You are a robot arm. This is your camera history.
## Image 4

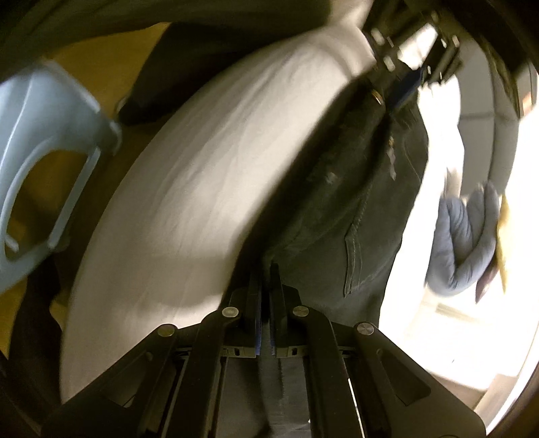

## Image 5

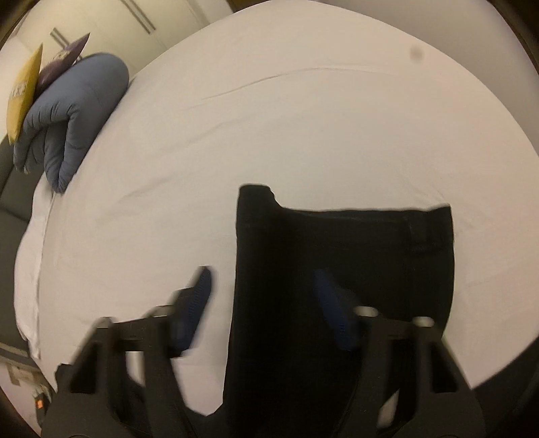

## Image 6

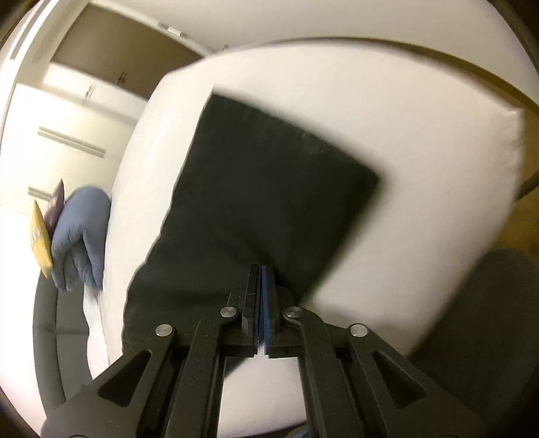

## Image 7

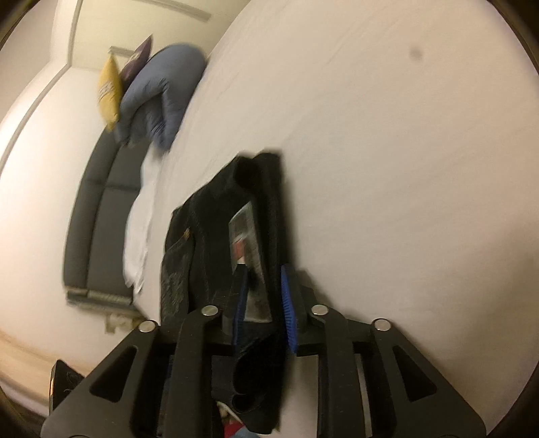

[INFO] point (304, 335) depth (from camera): 6.9 cm
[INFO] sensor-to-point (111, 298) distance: 120.2 cm
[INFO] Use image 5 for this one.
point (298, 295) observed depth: 12.4 cm
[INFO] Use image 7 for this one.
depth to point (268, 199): 14.3 cm
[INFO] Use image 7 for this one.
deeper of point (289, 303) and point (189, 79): point (189, 79)
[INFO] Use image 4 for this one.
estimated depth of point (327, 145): 14.3 cm
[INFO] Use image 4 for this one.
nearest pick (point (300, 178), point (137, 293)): point (137, 293)
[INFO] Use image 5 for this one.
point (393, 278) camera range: 11.0 cm
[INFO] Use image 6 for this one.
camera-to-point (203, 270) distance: 16.1 cm
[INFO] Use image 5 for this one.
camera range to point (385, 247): 11.8 cm
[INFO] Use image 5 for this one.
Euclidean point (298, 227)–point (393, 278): 7.0 cm
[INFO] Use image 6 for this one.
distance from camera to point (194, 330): 7.3 cm
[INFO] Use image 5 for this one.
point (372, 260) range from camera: 11.8 cm
